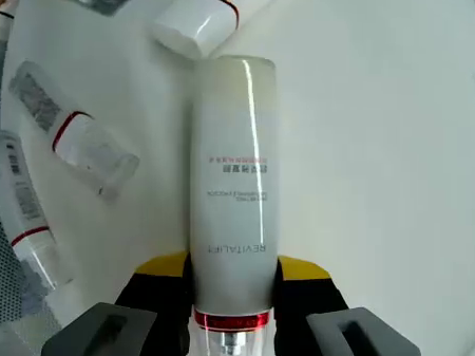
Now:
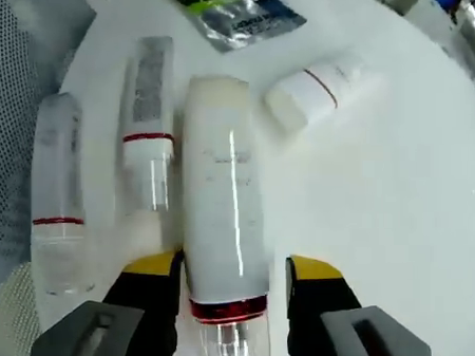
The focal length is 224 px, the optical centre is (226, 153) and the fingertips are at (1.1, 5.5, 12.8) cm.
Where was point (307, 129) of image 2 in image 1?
[204, 52]
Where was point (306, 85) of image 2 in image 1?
[193, 4]
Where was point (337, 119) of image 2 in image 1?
[248, 28]
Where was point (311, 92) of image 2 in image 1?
[201, 10]
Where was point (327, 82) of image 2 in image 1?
out of view
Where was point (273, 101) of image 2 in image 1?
[162, 36]
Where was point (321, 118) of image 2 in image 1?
[217, 36]
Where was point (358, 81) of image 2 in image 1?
out of view
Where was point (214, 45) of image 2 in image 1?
[103, 12]
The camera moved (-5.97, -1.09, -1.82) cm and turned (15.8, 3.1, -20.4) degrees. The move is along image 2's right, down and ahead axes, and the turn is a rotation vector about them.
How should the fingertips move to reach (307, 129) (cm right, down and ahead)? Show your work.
Match in image 1: (204, 52)
Lens distortion: small
With the camera's turn undone = (204, 52) rotated by (-15.8, -3.1, 20.4) degrees = (218, 115)
Disparity in x = 218 - 307 = -89 px
Pixels from centre = 218 - 226 = -8 px
Depth = (focal length * move right - pixels from centre * move ahead) / disparity = (224 * (-5.97) - (-8) * (-1.82)) / (-89) = (-1337.28 - 14.56) / (-89) = -1351.84 / (-89) = 15.2 cm
Right of the camera ≈ 5.8 cm
Down from the camera ≈ -1.7 cm
From the fingertips = (right, down, depth) - fingertips = (5.8, -1.7, 15.2) - (1.1, 5.5, 12.8) = (4.7, -7.2, 2.4) cm
Between the fingers? no
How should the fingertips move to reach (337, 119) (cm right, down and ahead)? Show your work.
Match in image 1: (248, 28)
Lens distortion: large, but it has little effect on this depth
With the camera's turn undone = (248, 28) rotated by (-15.8, -3.1, 20.4) degrees = (262, 111)
Disparity in x = 262 - 337 = -75 px
Pixels from centre = 262 - 226 = 36 px
Depth = (focal length * move right - pixels from centre * move ahead) / disparity = (224 * (-5.97) - 36 * (-1.82)) / (-75) = (-1337.28 - (-65.52)) / (-75) = -1271.76 / (-75) = 17.0 cm
Right of the camera ≈ 9.3 cm
Down from the camera ≈ -2.8 cm
From the fingertips = (right, down, depth) - fingertips = (9.3, -2.8, 17.0) - (1.1, 5.5, 12.8) = (8.2, -8.3, 4.2) cm
Between the fingers? no
